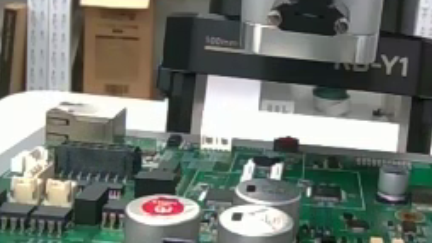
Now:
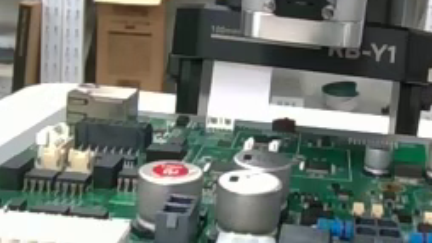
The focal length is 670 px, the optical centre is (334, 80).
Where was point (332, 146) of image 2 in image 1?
[340, 168]
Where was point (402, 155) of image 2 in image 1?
[418, 178]
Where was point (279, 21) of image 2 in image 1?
[285, 35]
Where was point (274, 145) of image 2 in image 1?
[277, 169]
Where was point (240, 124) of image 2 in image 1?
[238, 144]
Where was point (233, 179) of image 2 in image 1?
[236, 216]
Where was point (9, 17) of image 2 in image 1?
out of view
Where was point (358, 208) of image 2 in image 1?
out of view
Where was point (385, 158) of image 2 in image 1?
[401, 183]
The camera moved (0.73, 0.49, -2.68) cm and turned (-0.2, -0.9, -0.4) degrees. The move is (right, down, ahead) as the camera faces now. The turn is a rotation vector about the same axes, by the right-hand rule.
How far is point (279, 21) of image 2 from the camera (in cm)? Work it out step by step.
In image 1: (285, 35)
Lens distortion: small
Without the rotation = (285, 35) rotated by (0.2, 0.9, 0.4) degrees = (296, 32)
Disparity in x = 296 − 279 = 17 px
Pixels from centre = 296 − 334 = -38 px
Depth = (focal length × move right − pixels from centre × move ahead) ÷ disparity = (670 × 0.73 − (-38) × (-2.68)) ÷ 17 = (489.1 − 101.84) ÷ 17 = 387.26 ÷ 17 = 22.8 cm
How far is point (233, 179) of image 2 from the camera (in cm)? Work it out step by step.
In image 1: (236, 216)
Lens distortion: small
Without the rotation = (236, 216) rotated by (0.2, 0.9, 0.4) degrees = (246, 213)
Disparity in y = 213 − 179 = 34 px
Pixels from centre = 213 − 80 = 133 px
Depth = (focal length × move down − pixels from centre × move ahead) ÷ disparity = (670 × 0.49 − 133 × (-2.68)) ÷ 34 = (328.3 − (-356.44)) ÷ 34 = 684.74 ÷ 34 = 20.1 cm
